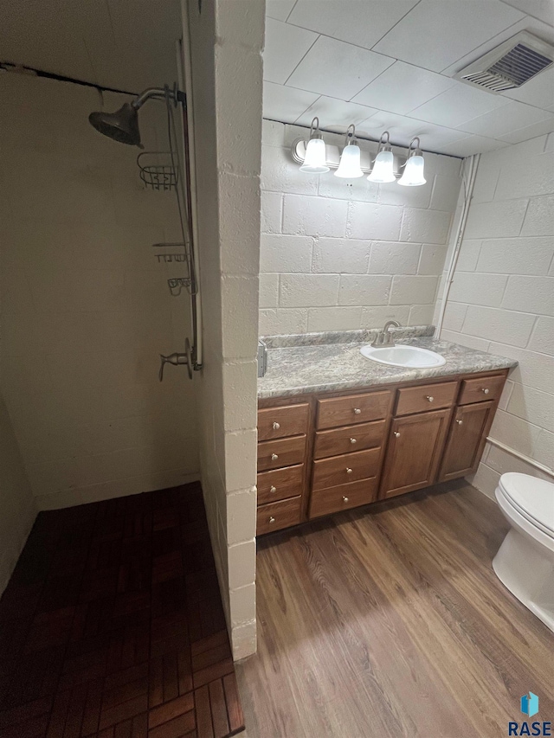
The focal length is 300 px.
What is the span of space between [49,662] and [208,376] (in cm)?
120

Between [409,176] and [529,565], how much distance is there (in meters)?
1.95

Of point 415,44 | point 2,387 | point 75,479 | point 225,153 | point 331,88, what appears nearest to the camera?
point 225,153

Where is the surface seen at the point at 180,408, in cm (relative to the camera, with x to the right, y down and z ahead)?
(-57, 24, 178)

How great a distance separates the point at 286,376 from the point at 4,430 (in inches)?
54.3

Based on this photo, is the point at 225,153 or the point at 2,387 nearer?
the point at 225,153

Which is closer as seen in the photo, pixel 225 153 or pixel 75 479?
pixel 225 153

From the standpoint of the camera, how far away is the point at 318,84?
1.18 metres

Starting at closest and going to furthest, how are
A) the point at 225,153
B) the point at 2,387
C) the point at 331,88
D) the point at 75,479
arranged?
the point at 225,153 < the point at 331,88 < the point at 2,387 < the point at 75,479

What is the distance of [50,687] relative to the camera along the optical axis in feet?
3.40

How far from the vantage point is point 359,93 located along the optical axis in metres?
1.24

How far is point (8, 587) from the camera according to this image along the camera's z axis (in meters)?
1.32

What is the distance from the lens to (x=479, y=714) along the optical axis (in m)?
1.01

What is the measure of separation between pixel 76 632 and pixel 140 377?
1098mm

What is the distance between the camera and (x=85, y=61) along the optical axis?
110 centimetres

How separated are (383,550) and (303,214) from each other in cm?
185

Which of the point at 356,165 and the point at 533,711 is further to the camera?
the point at 356,165

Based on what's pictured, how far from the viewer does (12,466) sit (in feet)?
4.84

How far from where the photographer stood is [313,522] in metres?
1.70

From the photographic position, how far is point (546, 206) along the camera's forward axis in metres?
1.55

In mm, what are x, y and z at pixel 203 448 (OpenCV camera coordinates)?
(-372, 405, 1522)

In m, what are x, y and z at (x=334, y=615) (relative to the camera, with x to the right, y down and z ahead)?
(0.24, 1.05, 1.27)

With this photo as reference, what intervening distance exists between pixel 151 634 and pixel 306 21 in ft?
7.17
